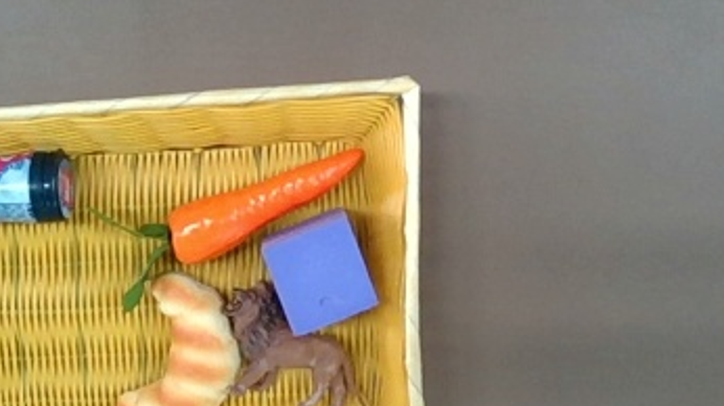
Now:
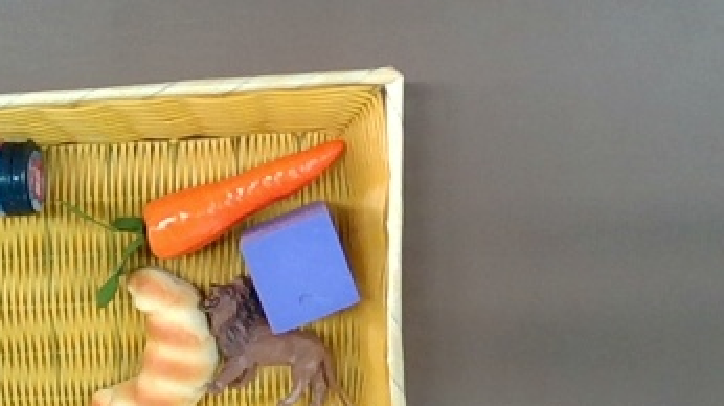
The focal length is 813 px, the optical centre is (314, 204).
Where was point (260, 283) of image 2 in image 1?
[281, 287]
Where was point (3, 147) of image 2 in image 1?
[34, 156]
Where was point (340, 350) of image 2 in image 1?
[359, 354]
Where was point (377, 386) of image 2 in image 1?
[396, 388]
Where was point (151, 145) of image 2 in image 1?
[176, 154]
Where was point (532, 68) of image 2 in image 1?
[545, 78]
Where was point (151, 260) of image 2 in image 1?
[176, 265]
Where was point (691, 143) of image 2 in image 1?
[702, 150]
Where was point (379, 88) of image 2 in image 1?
[396, 98]
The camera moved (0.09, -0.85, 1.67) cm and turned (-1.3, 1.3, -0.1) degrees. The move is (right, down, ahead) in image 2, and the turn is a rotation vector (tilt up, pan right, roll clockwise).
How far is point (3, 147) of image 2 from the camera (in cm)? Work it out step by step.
In image 1: (34, 156)
Lens distortion: small
Corrected for the turn = (34, 156) rotated by (1.3, -1.3, 0.1) degrees = (13, 136)
Disparity in y = 136 - 147 = -11 px
Pixels from centre = 136 - 204 = -68 px
Depth = (focal length × move down - pixels from centre × move ahead) / disparity = (813 × (-0.85) - (-68) × 1.67) / (-11) = (-691.05 - (-113.56)) / (-11) = -577.49 / (-11) = 52.5 cm
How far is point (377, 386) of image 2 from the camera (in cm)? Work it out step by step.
In image 1: (396, 388)
Lens distortion: small
Corrected for the turn = (396, 388) rotated by (1.3, -1.3, 0.1) degrees = (377, 368)
Disparity in y = 368 - 386 = -18 px
Pixels from centre = 368 - 204 = 164 px
Depth = (focal length × move down - pixels from centre × move ahead) / disparity = (813 × (-0.85) - 164 × 1.67) / (-18) = (-691.05 - 273.88) / (-18) = -964.93 / (-18) = 53.6 cm
